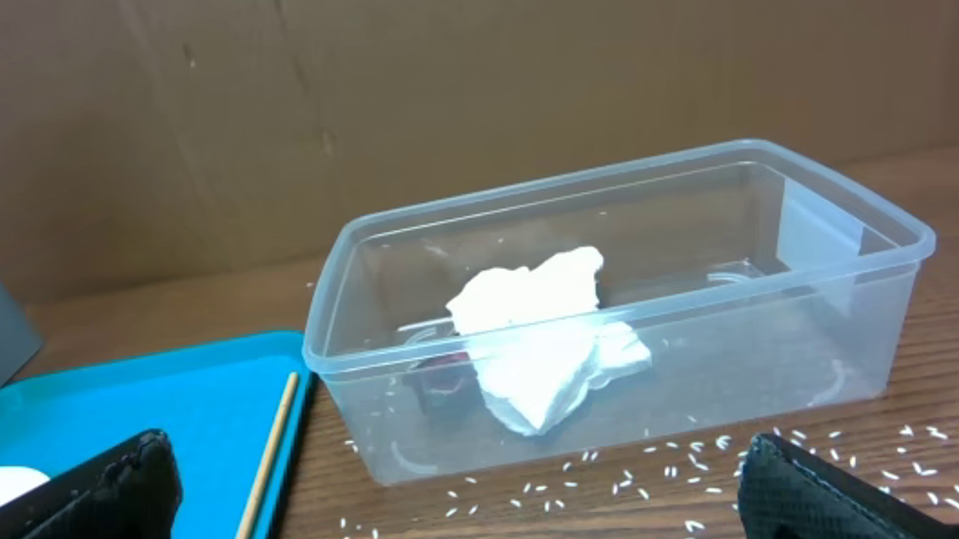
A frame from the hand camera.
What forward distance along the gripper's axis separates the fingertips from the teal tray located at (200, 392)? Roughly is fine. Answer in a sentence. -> The gripper's remaining advance to be level with the teal tray located at (200, 392) is 12 inches.
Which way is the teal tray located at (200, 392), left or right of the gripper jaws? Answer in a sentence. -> From the hand's current position, the teal tray located at (200, 392) is to the left.
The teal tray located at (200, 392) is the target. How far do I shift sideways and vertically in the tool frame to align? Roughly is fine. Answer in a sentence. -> To center the teal tray located at (200, 392) on the tool axis, the gripper moves 8 inches left and 9 inches down.
